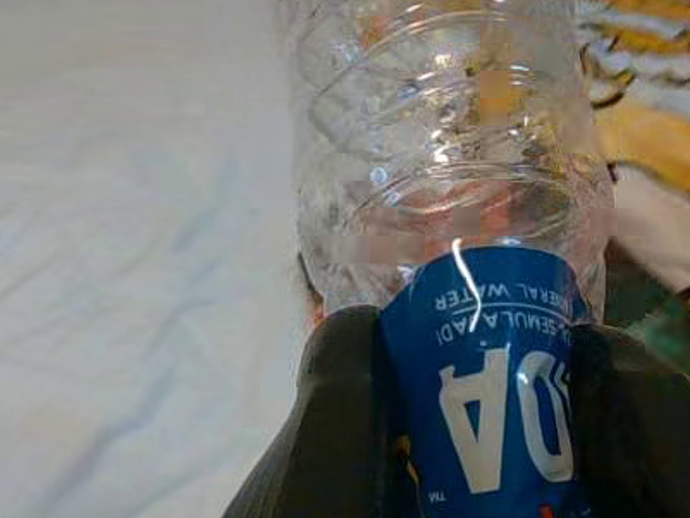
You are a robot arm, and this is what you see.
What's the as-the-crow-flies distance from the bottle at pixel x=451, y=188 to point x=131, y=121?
Taking depth into account, the bottle at pixel x=451, y=188 and point x=131, y=121 are 460 mm apart.

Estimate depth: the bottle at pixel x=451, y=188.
The camera sees the bottle at pixel x=451, y=188 at a depth of 105 mm.

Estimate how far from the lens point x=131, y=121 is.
Point x=131, y=121 has a depth from the camera of 525 mm.

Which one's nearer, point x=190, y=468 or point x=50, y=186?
Between point x=190, y=468 and point x=50, y=186, the one that comes first in depth is point x=190, y=468.

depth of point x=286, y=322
The camera sees point x=286, y=322 at a depth of 322 mm.

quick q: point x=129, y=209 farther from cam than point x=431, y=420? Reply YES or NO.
YES

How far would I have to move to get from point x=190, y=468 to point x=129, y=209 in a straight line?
Point x=190, y=468 and point x=129, y=209 are 202 mm apart.

